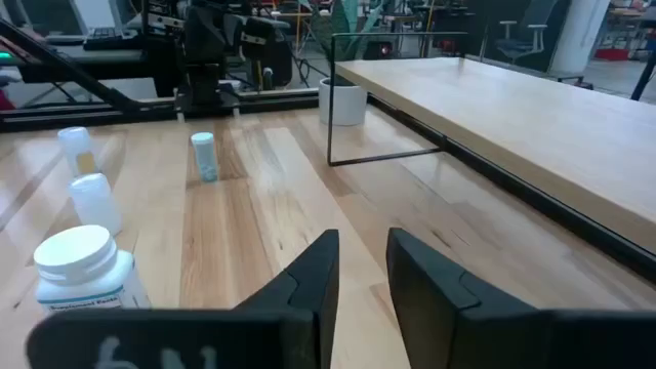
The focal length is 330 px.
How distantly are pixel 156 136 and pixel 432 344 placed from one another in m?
0.62

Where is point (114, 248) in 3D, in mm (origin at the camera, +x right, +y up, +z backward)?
(-141, -39, -212)

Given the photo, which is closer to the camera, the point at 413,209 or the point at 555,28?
the point at 413,209

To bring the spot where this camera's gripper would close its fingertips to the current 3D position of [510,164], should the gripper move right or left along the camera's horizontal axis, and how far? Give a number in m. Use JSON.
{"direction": "right", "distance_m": 0.090}

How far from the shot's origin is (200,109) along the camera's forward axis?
660 millimetres

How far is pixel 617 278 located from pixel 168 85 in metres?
1.10

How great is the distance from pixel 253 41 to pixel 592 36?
3892 millimetres

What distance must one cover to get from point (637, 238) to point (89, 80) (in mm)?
761

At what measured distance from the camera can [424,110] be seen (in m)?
0.26

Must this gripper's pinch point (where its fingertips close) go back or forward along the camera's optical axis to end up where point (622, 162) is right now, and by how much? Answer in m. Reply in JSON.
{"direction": "forward", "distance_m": 0.066}

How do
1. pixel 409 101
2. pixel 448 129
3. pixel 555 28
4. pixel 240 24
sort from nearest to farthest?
1. pixel 448 129
2. pixel 409 101
3. pixel 240 24
4. pixel 555 28

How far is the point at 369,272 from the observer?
30.3 centimetres

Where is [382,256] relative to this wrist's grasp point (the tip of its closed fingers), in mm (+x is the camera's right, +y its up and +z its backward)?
(37, -48, -213)

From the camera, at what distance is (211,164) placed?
43.4cm

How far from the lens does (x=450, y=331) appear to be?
62 millimetres

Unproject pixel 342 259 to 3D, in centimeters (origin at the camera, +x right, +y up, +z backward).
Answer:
(0.9, -6.9, -31.7)

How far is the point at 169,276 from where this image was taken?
0.29m

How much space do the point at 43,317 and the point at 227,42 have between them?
39.3 centimetres

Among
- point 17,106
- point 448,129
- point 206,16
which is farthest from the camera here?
point 17,106

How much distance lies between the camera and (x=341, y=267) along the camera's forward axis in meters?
0.31

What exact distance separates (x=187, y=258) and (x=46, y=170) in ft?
1.03

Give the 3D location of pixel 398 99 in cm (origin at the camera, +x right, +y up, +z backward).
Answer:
(5.7, 7.7, -29.2)

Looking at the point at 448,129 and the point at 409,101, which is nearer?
the point at 448,129

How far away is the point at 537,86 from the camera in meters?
0.33

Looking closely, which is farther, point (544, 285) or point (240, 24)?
point (240, 24)

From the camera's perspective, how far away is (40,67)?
713 mm

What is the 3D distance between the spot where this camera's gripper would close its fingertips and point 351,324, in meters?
0.17
